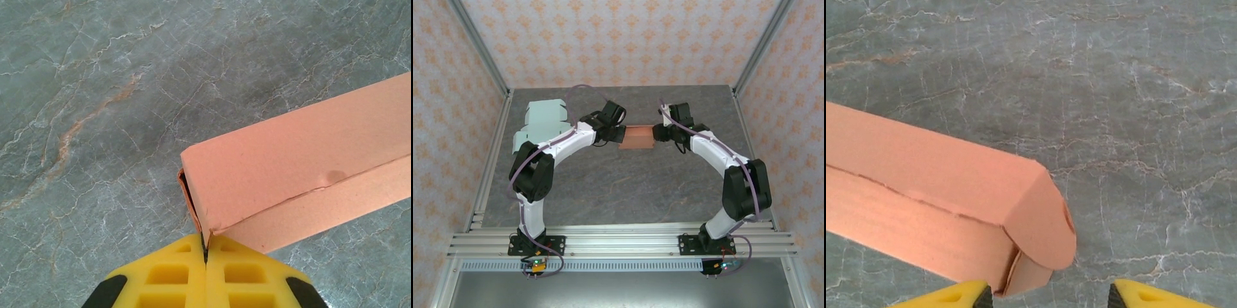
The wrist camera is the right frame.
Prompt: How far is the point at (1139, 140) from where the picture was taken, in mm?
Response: 226 millimetres

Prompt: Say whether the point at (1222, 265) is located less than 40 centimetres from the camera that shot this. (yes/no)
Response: Yes

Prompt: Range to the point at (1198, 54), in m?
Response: 0.238 metres

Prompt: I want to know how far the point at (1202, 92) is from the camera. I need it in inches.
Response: 9.0 inches

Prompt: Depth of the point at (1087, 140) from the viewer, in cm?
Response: 23.2 centimetres

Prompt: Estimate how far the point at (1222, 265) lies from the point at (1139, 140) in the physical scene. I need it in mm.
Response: 92 millimetres

